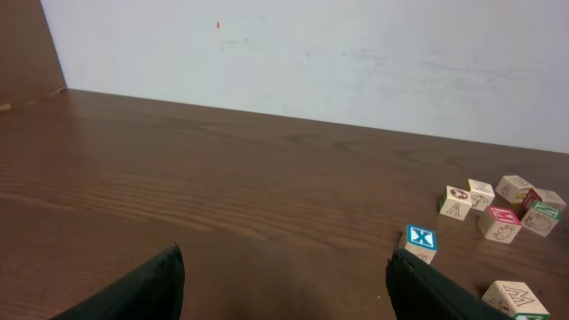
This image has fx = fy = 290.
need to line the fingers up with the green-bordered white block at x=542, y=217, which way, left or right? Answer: right
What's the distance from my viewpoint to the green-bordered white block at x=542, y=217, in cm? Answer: 36.3 cm
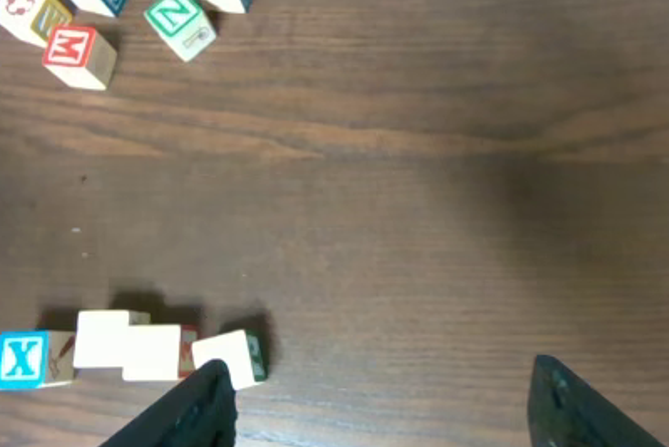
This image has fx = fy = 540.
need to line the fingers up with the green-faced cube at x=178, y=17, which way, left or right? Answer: left
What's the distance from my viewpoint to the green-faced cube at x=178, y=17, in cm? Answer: 35.5 cm
